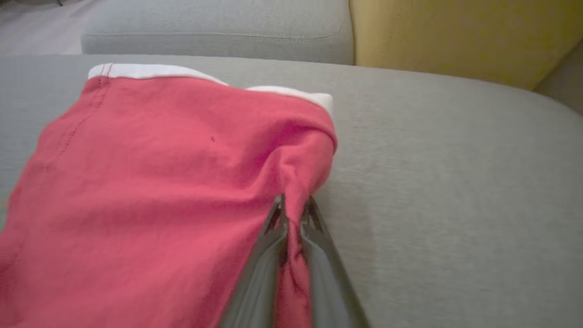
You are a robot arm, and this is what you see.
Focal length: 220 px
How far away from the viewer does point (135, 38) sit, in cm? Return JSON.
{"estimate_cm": 38.0}

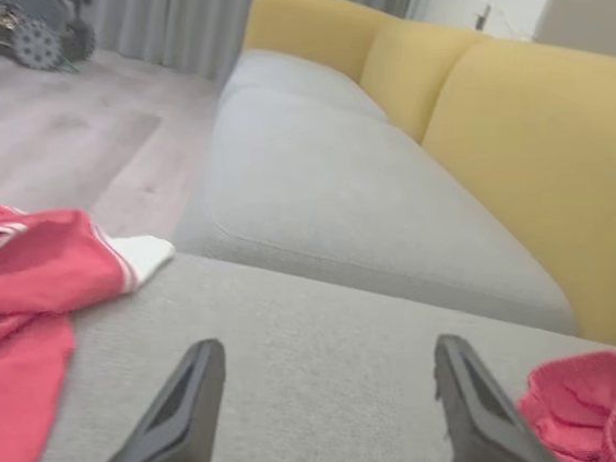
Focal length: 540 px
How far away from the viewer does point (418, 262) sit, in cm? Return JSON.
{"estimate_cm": 68.8}

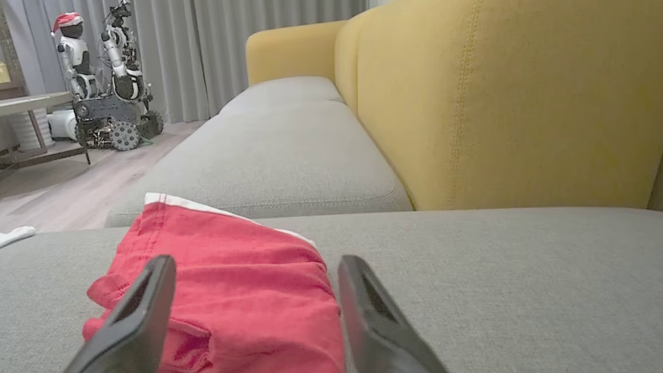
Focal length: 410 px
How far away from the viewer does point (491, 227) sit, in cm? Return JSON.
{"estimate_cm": 47.4}

